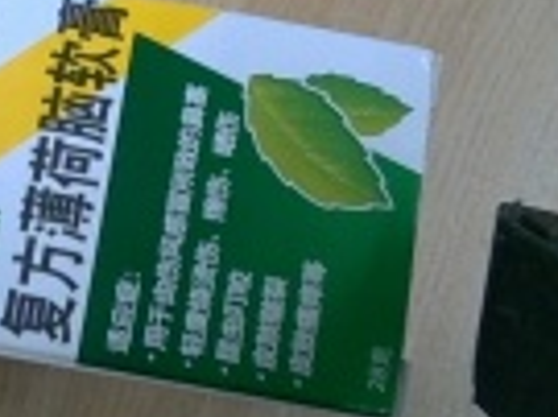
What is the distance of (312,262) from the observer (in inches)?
4.27

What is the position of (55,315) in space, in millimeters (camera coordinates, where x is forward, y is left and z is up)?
(100, 25, -12)

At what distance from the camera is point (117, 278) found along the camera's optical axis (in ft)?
0.34

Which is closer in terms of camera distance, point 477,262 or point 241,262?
point 241,262

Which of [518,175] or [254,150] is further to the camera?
[518,175]

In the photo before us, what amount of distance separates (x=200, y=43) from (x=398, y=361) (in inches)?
1.73

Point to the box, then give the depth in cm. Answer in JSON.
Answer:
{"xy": [167, 196], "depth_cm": 10.6}

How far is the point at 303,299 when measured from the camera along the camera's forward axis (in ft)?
0.35

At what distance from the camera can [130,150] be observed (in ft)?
0.35

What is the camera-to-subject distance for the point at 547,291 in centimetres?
9.5

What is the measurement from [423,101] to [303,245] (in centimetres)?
2.4

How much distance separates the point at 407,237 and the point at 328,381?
0.02 m

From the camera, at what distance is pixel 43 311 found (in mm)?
100

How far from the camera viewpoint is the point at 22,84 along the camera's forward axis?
104 mm

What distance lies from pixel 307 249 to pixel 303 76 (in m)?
0.02

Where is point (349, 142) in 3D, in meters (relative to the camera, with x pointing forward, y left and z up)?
(0.113, -0.008, 0.008)

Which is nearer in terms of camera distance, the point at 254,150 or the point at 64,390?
the point at 254,150

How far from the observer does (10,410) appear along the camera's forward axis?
13.6 cm
